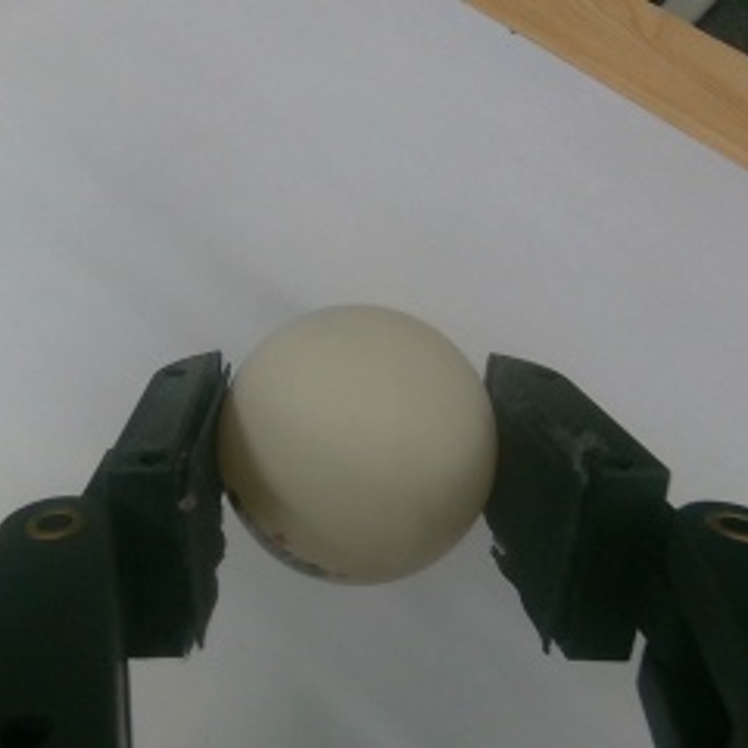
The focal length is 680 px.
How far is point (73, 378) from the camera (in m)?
0.216
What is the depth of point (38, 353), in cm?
21.9
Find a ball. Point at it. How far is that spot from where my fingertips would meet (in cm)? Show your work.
Where the fingertips would meet: pixel (339, 412), depth ≈ 11.2 cm
Ball: pixel (344, 525), depth ≈ 8.5 cm
Forward = object depth - fingertip depth = 8.5 - 11.2 = -2.7 cm
Right of the fingertips ≈ -0.1 cm
Down from the fingertips ≈ 1.2 cm
Distance = √(forward² + right² + down²) = √((-2.7)² + (-0.1)² + 1.2²) = 3.0 cm
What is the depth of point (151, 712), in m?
0.178
